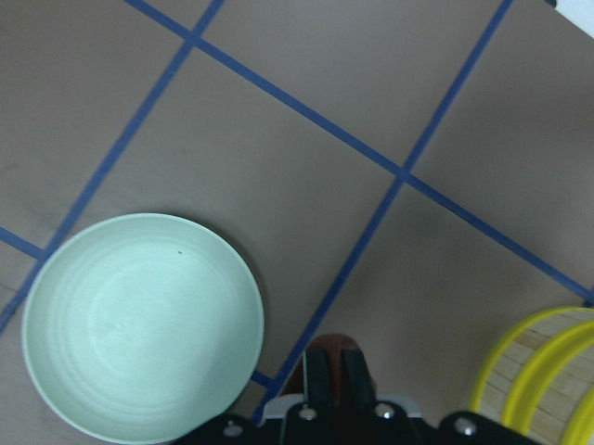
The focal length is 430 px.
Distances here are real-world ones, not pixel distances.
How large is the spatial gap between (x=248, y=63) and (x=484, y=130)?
0.817 ft

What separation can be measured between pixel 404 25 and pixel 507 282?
11.14 inches

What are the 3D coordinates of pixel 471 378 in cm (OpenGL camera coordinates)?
(17.3, -16.0, -43.6)

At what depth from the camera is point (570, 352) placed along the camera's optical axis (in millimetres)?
368

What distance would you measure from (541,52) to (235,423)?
0.49 metres

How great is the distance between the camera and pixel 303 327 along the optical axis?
1.361 ft

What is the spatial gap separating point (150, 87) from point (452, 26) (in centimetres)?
30.8

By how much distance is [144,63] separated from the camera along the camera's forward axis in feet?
1.31

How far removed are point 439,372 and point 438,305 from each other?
6.7 cm

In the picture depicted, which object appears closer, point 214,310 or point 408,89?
point 214,310

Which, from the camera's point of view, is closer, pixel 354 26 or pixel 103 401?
pixel 103 401

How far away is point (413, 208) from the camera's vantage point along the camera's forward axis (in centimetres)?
43.1

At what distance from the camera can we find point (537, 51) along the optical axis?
17.78 inches

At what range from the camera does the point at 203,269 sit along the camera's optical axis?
40.1cm

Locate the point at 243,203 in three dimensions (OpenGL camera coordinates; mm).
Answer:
(-55, 17, -410)

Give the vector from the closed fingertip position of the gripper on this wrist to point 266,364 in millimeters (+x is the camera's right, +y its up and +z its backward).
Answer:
(-44, -78, -249)

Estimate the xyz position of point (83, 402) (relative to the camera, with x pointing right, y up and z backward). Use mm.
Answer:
(-191, -160, -376)

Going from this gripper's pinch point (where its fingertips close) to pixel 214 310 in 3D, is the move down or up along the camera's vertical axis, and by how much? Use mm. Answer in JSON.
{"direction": "down", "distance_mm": 24}

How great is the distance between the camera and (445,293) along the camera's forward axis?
0.43 m

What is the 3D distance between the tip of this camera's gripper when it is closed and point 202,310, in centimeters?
26.2

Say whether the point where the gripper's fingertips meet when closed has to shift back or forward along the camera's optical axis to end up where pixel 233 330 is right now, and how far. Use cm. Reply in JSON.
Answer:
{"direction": "forward", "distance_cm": 24.0}

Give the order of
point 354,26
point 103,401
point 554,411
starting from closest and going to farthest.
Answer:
1. point 554,411
2. point 103,401
3. point 354,26

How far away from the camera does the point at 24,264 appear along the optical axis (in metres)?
0.38

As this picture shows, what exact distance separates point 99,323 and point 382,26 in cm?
39.3

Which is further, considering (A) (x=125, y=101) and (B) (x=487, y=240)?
(B) (x=487, y=240)

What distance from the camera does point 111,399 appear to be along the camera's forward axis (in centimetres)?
38.5

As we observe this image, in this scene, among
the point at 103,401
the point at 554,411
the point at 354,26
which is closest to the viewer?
the point at 554,411
